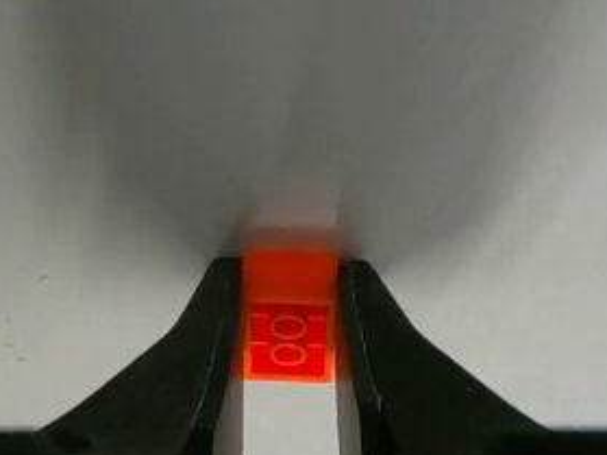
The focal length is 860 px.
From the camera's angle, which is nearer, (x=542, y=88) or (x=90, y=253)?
(x=542, y=88)

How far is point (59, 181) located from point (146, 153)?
0.016 m

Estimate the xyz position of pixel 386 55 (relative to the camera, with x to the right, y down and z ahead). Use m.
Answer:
(0.011, -0.023, 0.113)

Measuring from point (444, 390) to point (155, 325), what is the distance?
0.083m

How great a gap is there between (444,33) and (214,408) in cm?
5.6

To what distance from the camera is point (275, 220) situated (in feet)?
0.450

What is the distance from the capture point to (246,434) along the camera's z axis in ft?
0.616

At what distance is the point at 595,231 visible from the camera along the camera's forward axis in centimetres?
13.7

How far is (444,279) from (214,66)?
0.189 ft

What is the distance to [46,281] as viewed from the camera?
0.494ft

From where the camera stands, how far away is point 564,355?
0.163 metres

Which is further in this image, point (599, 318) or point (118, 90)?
point (599, 318)

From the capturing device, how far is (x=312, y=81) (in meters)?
0.116

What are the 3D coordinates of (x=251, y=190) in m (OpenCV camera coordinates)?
(-0.008, -0.006, 0.132)

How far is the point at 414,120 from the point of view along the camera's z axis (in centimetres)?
12.1

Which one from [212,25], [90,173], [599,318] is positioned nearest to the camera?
[212,25]

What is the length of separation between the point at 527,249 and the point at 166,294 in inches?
2.46

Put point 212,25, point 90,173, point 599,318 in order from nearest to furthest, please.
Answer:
point 212,25
point 90,173
point 599,318

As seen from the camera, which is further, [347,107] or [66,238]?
[66,238]

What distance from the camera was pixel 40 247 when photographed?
0.144m

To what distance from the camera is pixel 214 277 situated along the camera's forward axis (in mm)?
129

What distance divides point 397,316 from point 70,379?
3.42 inches

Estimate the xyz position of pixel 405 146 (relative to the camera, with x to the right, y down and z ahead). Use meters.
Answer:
(0.015, -0.012, 0.125)
